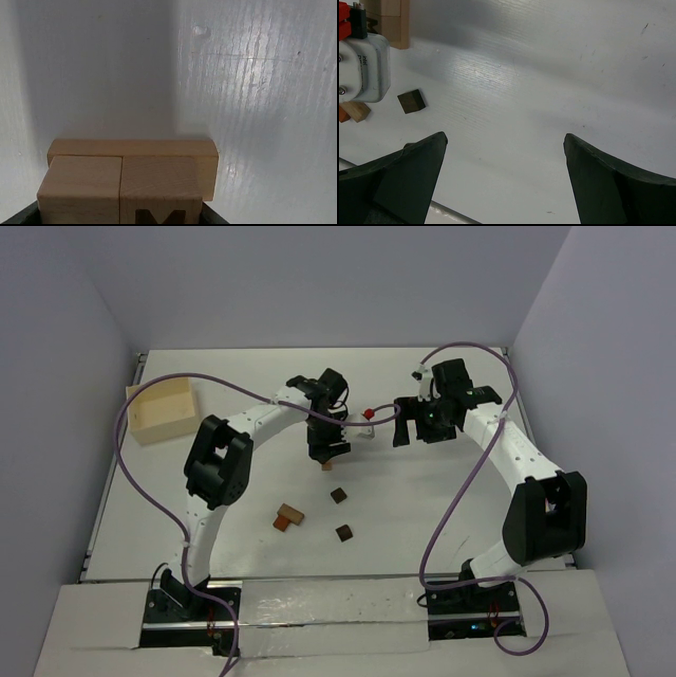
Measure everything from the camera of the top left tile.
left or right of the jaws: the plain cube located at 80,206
Left.
